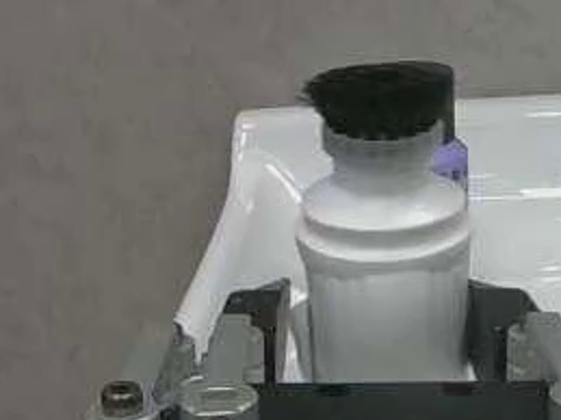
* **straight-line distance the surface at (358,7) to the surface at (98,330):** 25 centimetres
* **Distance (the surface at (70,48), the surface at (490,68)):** 23 centimetres
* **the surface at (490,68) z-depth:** 45 centimetres
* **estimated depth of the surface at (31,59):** 48 centimetres
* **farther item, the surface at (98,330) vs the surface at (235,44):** the surface at (98,330)
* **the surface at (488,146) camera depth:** 44 centimetres
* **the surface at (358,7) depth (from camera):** 45 centimetres
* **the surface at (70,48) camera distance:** 47 centimetres
